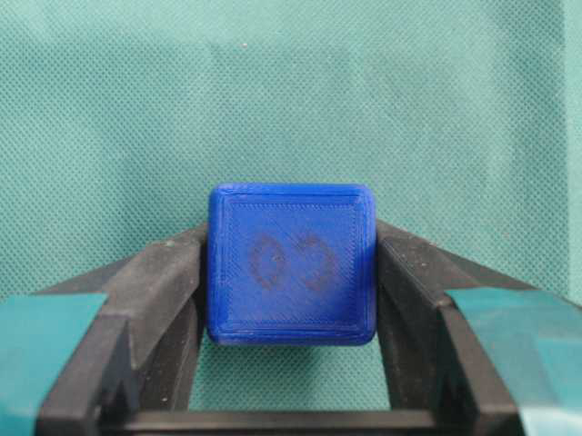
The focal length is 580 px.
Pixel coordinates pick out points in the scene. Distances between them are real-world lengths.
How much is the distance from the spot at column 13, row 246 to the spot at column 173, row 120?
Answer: 5.9 centimetres
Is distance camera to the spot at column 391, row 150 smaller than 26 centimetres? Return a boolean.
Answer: True
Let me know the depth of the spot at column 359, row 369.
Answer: 16.2 centimetres
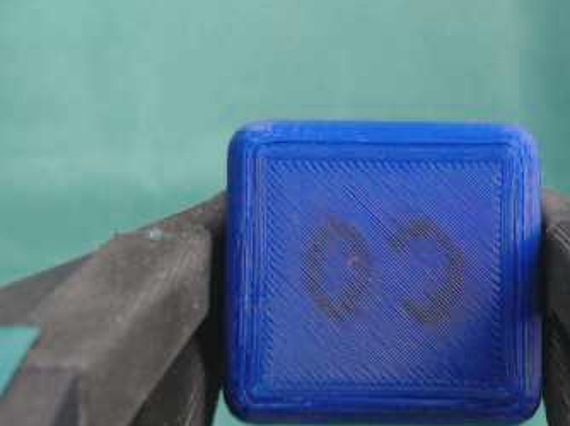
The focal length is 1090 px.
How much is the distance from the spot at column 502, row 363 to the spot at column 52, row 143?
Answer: 28.8 centimetres
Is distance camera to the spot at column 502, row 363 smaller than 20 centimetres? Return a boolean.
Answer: True
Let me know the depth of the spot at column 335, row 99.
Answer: 40.0 centimetres
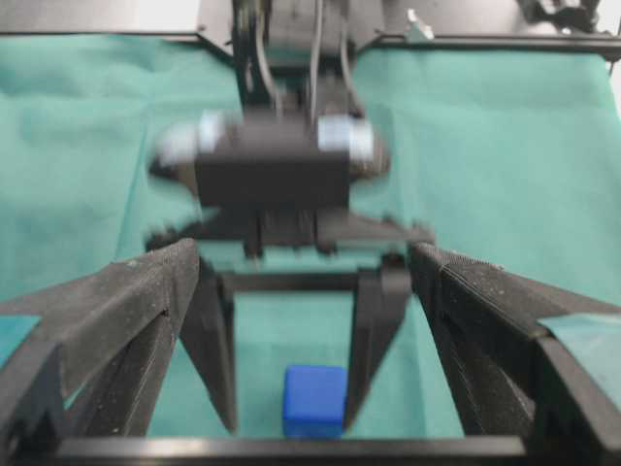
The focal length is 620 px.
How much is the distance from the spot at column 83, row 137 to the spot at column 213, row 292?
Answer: 38.3 centimetres
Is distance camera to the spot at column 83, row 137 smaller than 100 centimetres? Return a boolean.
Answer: True
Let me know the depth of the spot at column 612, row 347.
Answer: 9.1 centimetres
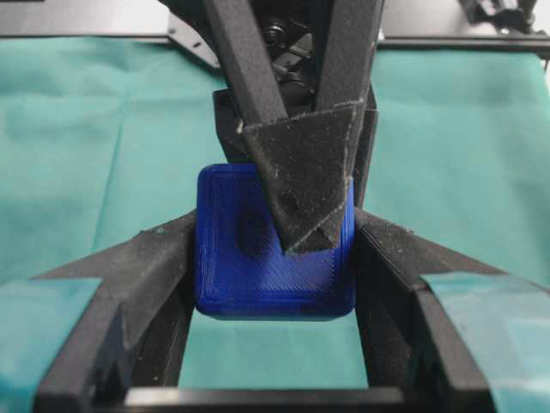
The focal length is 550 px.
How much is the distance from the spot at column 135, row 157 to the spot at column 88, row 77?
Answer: 13.3 centimetres
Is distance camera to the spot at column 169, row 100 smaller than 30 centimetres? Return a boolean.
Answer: False
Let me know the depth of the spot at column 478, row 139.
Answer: 56.5 centimetres
